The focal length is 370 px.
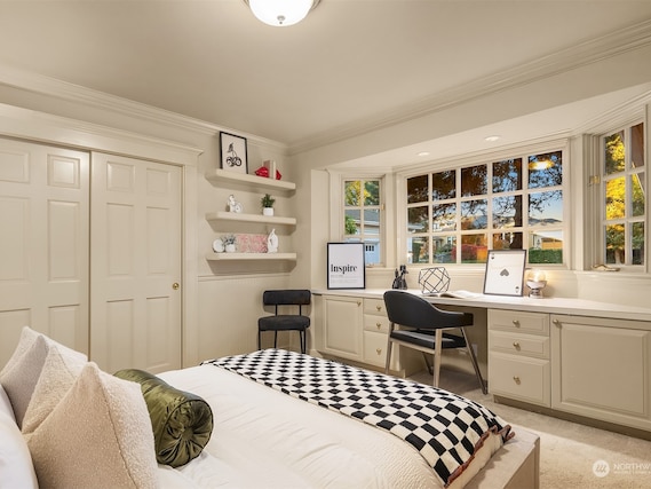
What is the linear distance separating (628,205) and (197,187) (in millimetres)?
3527

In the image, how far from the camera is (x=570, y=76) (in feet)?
8.15

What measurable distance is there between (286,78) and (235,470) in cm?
247

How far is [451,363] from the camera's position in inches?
144

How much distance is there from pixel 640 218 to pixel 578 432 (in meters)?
1.50

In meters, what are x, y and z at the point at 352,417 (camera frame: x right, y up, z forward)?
(0.10, -0.65, 1.39)

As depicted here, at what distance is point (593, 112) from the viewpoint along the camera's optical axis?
2.67m

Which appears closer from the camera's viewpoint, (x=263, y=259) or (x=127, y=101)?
(x=127, y=101)

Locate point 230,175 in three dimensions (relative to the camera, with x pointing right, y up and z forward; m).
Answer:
(-0.94, 0.67, 3.57)

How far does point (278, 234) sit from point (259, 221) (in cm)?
42

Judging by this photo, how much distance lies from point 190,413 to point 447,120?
2.86 metres

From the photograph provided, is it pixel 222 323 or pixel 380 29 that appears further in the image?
pixel 222 323

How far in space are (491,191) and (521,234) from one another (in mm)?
493

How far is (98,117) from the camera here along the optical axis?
289 cm

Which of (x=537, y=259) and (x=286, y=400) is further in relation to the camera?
(x=537, y=259)

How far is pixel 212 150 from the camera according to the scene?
144 inches

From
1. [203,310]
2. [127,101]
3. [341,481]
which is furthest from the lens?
[203,310]

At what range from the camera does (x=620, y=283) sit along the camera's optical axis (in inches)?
104

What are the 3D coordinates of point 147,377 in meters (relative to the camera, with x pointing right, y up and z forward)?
(-0.65, -0.48, 1.31)

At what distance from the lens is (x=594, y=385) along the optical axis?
2429 millimetres

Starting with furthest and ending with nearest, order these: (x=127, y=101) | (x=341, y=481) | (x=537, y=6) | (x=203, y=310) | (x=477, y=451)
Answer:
1. (x=203, y=310)
2. (x=127, y=101)
3. (x=537, y=6)
4. (x=477, y=451)
5. (x=341, y=481)

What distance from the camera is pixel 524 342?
271cm

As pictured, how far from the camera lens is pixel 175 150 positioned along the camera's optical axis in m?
3.33
